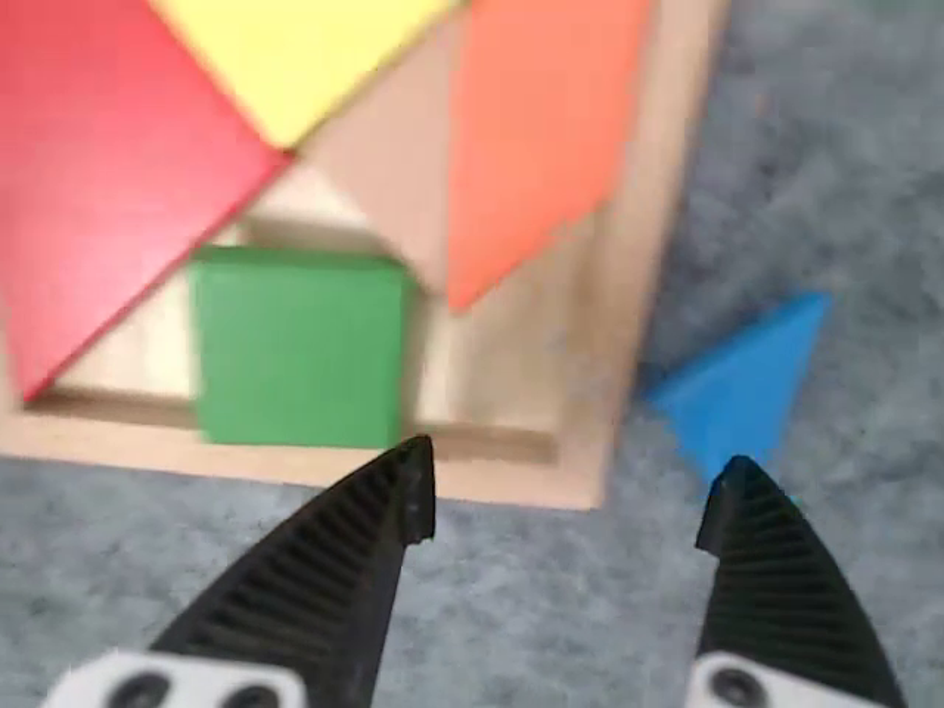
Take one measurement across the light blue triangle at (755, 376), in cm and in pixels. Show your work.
True size ≈ 2.0 cm
Endpoints: (731, 337), (784, 421)
Size in the image = √((784 − 731)² + (421 − 337)²) = 99 px
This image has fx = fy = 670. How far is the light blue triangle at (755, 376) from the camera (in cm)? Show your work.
Distance from the camera = focal length × true size ÷ size in the image = 670 × 2.0 ÷ 99 = 13.5 cm
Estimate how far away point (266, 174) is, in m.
0.113
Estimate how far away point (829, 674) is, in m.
0.076
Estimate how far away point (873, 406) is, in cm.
13.4
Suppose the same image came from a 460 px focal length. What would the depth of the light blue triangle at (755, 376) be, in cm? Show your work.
Distance from the camera = focal length × true size ÷ size in the image = 460 × 2.0 ÷ 99 = 9.3 cm
